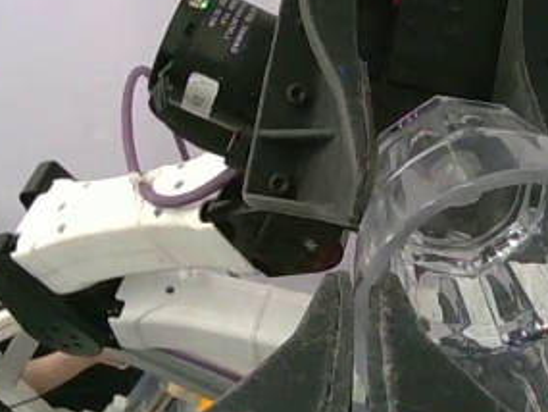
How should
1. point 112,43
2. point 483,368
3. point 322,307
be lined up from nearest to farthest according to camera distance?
point 322,307
point 483,368
point 112,43

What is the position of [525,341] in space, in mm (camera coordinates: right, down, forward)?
(62, 34, 182)

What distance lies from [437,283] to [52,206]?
36.9 centimetres

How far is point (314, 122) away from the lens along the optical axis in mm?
236

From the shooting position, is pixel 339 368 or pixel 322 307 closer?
pixel 339 368

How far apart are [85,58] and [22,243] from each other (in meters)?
0.326

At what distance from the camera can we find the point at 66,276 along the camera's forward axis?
51.3 cm

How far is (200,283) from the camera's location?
558mm

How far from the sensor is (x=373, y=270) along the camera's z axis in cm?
13.9

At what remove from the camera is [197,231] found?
0.427m

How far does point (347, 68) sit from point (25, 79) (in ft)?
2.126

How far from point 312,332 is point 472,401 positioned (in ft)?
0.102

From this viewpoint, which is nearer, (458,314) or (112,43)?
(458,314)

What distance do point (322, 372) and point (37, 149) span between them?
0.779m

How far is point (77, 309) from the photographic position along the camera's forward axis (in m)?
0.543

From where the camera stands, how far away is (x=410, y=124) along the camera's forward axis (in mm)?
194

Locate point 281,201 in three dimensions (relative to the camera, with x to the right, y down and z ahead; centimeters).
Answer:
(0.3, -0.1, 22.8)

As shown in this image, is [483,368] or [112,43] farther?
[112,43]

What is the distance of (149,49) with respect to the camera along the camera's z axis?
2.557 feet

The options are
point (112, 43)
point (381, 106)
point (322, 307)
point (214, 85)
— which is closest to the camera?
point (322, 307)

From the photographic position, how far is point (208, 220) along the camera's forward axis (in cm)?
41.4

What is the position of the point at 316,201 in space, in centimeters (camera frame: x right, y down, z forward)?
(1.2, -0.1, 20.9)

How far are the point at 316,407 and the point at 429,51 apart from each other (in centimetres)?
19.6
